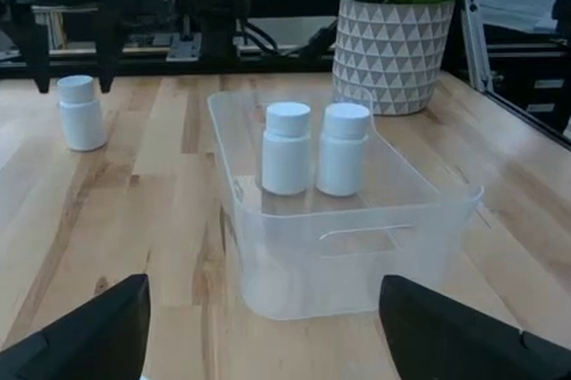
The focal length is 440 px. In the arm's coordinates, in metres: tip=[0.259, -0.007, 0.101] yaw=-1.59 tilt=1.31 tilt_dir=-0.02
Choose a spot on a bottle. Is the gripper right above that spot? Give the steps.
Bottle: at (285, 166)
Spot straight below the gripper: below the picture
Offset right in the picture ≈ 0.040 m
Offset up in the picture ≈ 0.272 m
Picture right, in the arm's axes = (cos(yaw), sin(yaw)) = (cos(-1.59), sin(-1.59)) = (-0.019, -1.000)
Picture up, in the arm's axes = (-sin(yaw), cos(yaw)) = (1.000, -0.019)
Move = offset right · picture right + offset up · picture up = 0.040 · (-0.019, -1.000) + 0.272 · (1.000, -0.019) = (0.271, -0.045) m
New position = tip + move = (0.259, -0.007) + (0.271, -0.045) = (0.530, -0.052) m
Distance to move = √(0.271² + (-0.045)²) = 0.275 m
Lined up (within 0.02 m)? 0.275 ≥ 0.02, so no
